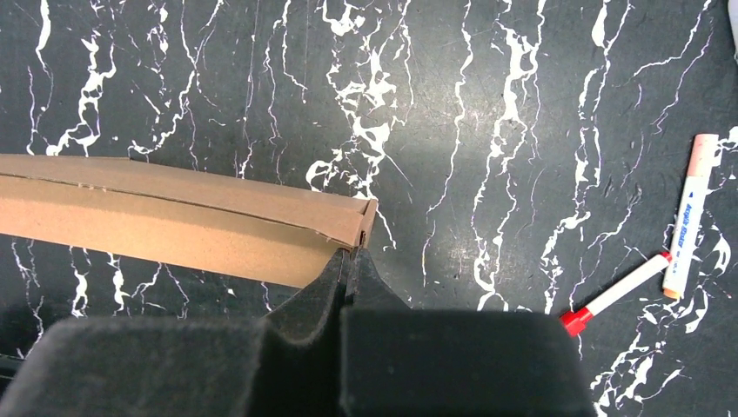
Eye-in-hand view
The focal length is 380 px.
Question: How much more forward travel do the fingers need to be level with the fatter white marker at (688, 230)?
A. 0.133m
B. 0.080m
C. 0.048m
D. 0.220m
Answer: B

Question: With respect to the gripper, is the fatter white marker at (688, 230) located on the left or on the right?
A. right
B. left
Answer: A

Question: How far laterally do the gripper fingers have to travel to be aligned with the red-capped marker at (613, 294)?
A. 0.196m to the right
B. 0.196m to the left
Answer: A

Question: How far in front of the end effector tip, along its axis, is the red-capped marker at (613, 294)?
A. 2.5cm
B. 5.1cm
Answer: B

